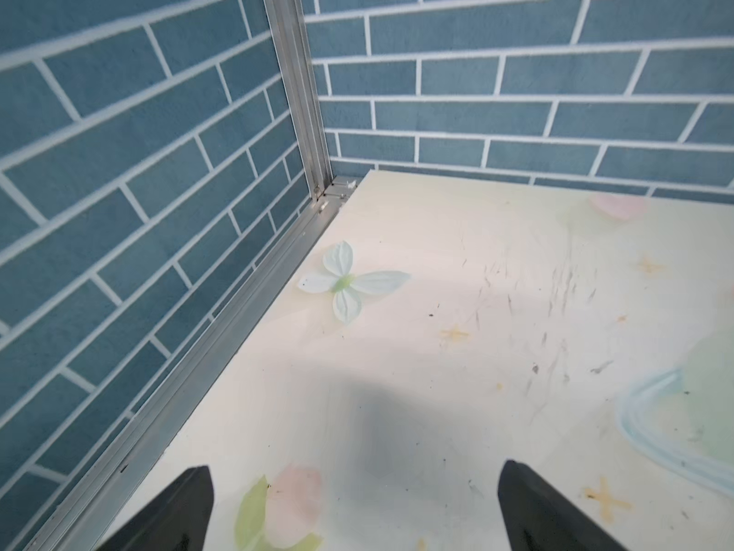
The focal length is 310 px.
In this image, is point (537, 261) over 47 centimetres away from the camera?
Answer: No
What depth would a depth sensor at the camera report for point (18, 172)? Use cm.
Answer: Around 20.5 centimetres
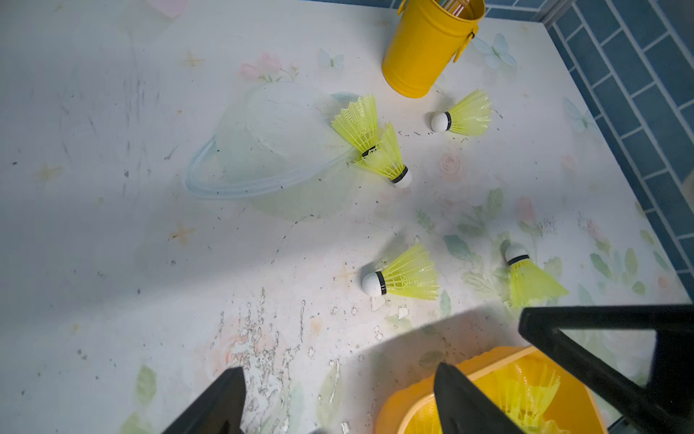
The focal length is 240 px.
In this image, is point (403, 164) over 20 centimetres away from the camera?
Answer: Yes
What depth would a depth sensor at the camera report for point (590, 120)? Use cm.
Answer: Around 53.3 centimetres
